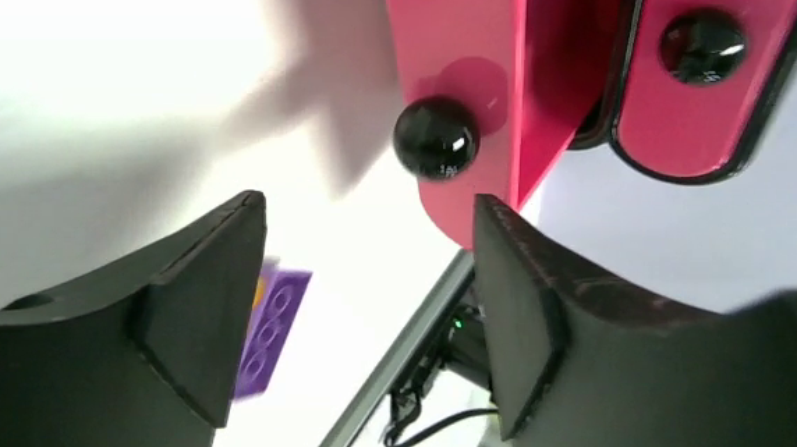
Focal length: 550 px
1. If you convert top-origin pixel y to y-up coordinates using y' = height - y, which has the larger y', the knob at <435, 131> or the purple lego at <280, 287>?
the knob
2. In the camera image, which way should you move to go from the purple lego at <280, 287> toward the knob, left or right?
right
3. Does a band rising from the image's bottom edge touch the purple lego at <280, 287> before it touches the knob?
yes
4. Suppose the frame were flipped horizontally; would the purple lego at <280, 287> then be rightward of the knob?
yes
